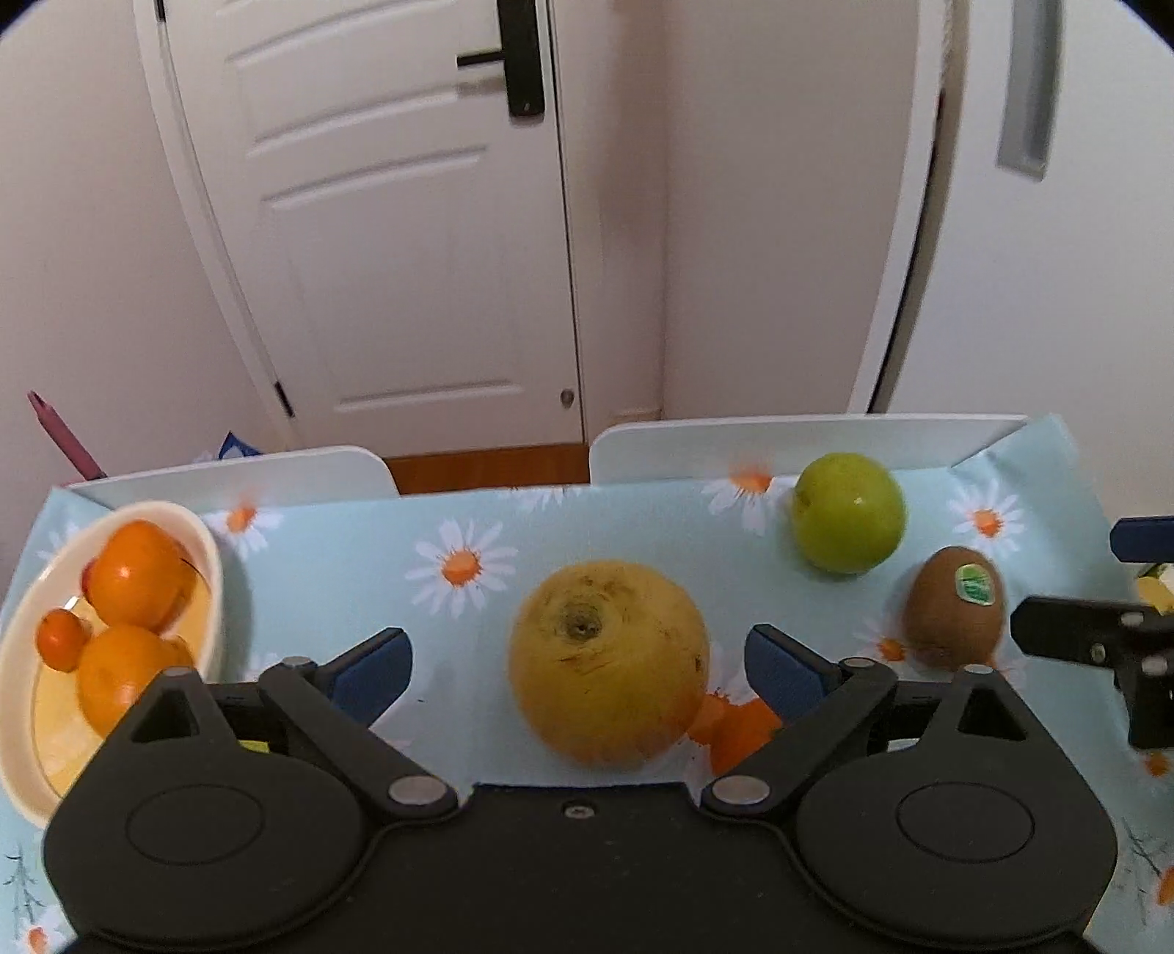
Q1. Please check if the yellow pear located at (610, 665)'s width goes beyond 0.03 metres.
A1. yes

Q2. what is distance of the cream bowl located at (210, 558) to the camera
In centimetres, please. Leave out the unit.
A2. 22.2

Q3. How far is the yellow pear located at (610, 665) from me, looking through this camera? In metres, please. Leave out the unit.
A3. 0.157

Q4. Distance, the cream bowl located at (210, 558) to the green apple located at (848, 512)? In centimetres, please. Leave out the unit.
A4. 29.3

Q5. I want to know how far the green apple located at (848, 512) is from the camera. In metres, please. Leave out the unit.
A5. 0.212

